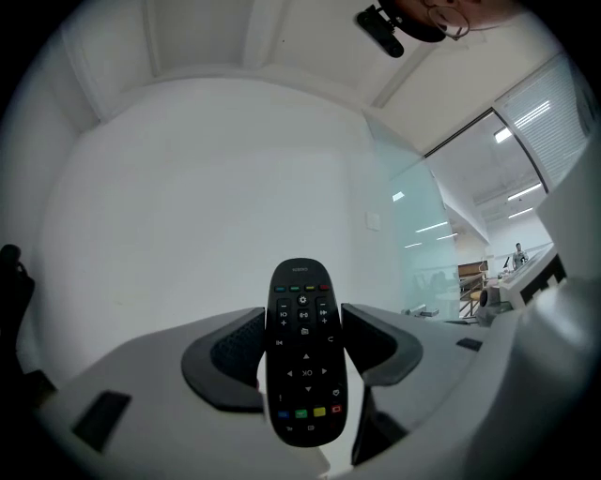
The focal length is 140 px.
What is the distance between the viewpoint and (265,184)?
0.512 m

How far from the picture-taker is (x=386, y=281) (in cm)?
56.9

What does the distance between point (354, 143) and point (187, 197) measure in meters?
0.906

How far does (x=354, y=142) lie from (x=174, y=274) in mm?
1081

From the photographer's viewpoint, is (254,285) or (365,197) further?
(365,197)

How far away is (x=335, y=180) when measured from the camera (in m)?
0.618

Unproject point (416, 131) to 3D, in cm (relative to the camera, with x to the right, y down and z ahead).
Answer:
(122.9, -115.9, 105.0)

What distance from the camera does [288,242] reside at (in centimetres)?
49.0

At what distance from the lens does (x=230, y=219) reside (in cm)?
44.6

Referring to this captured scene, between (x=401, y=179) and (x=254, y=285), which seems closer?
(x=254, y=285)

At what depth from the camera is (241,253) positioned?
434 millimetres

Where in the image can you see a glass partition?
[419, 230]

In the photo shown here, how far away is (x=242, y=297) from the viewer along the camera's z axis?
15.92 inches

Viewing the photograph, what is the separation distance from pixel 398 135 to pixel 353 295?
1375mm

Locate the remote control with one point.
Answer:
(305, 370)

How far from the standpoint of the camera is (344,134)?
0.735 meters

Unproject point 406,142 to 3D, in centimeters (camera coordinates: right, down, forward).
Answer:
(93.1, -86.4, 95.2)

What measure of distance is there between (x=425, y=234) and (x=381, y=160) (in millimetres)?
543

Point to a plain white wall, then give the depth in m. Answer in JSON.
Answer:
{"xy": [207, 187], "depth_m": 0.443}

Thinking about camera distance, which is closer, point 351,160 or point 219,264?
point 219,264
